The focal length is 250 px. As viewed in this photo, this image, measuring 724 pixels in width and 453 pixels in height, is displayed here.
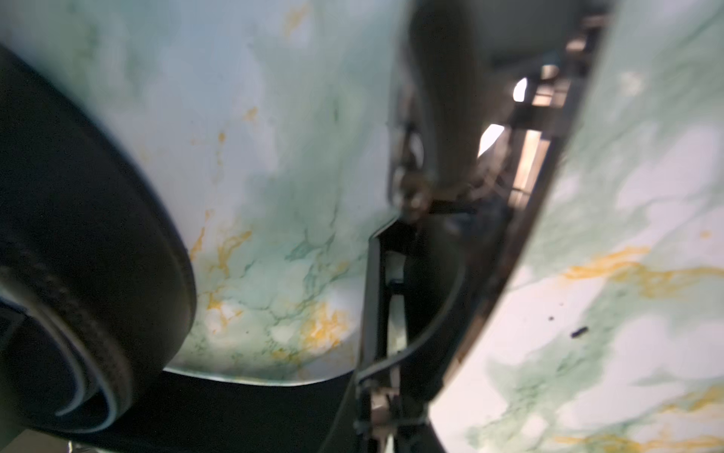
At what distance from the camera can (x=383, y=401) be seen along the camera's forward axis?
0.232ft

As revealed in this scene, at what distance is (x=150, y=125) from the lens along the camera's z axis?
0.077m

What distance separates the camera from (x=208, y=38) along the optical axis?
6.3 cm

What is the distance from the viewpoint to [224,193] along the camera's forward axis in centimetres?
8.4

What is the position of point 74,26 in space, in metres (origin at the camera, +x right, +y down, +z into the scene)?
(-0.079, -0.048, 0.067)

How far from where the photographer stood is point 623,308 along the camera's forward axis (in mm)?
83

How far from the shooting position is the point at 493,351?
10.1 cm

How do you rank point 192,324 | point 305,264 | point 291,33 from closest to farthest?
point 291,33 → point 305,264 → point 192,324

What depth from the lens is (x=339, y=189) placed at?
0.077 metres

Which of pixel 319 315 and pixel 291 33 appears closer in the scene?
pixel 291 33

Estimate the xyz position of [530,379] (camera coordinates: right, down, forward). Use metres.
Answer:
(0.065, 0.061, 0.105)

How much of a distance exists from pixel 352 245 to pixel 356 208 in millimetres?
13

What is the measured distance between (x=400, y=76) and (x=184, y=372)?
180 millimetres

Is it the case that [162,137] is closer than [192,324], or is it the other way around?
[162,137]

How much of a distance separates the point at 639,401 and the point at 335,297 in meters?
0.128

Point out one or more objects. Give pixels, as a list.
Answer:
- strap [113,227]

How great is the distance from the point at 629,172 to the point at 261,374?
0.167 m

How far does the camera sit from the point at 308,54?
0.062 metres
